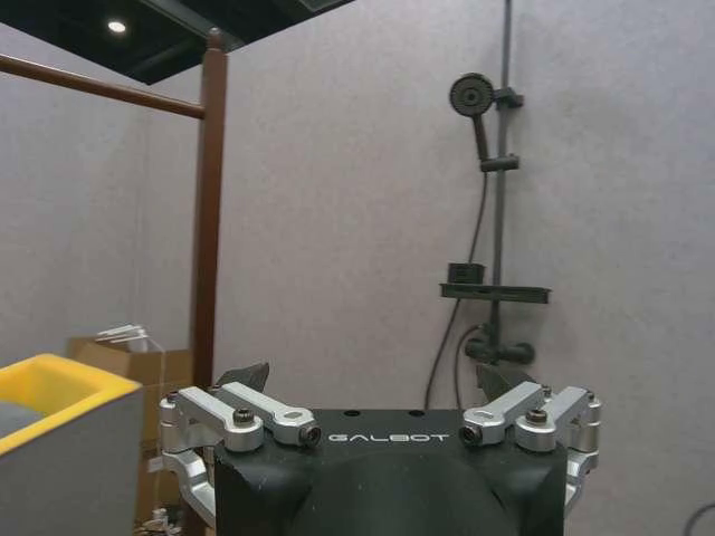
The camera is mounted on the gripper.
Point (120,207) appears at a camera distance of 2.12 m.
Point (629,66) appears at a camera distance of 1.11 m.
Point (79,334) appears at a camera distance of 2.04 m.
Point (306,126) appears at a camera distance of 1.73 m.
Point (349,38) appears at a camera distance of 1.63 m.
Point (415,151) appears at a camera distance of 1.45 m.
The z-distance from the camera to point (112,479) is 1.41 m.
